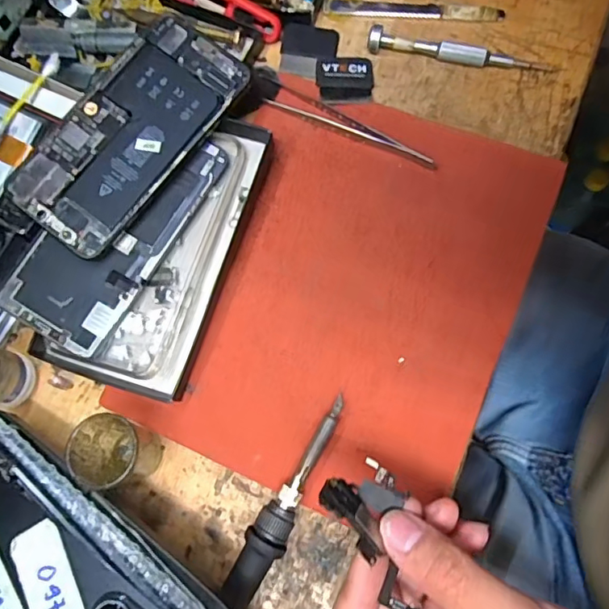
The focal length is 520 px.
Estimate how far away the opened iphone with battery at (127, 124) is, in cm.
32.2
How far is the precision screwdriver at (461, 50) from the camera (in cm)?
36.2
